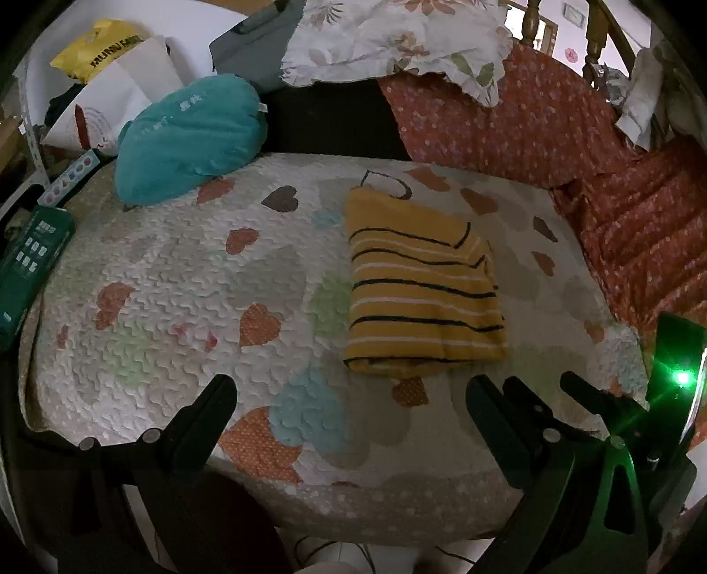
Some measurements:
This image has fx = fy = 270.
### Distance of the point at (296,444) from the lens?
243 mm

### Which of the two, the point at (314,297) or the point at (290,516), is further from the camera?
the point at (314,297)

### What is the true 3D distance from the point at (440,480) to the point at (389,115)?
662 mm

### Which lies at a shorter distance from the camera: the point at (440,480) or the point at (389,115)?
the point at (440,480)

### So is the point at (459,320) further from the camera than 140 mm, would you say? Return a boolean.
true

